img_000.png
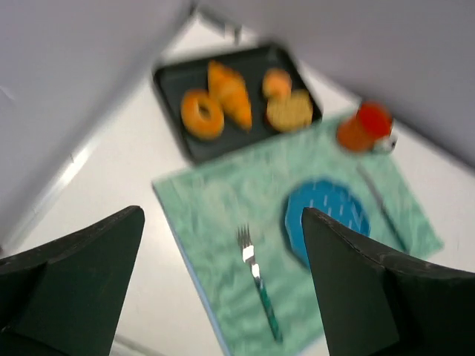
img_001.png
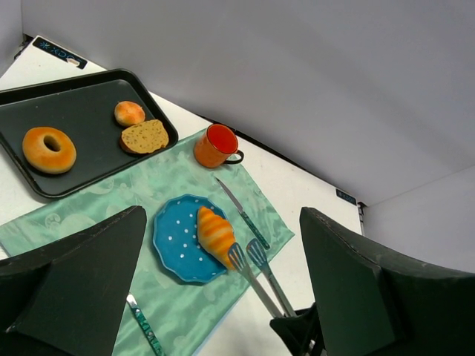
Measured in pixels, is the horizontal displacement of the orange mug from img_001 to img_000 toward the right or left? Right.
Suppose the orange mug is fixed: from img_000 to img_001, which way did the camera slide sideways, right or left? Right.
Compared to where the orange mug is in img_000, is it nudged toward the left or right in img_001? Left.
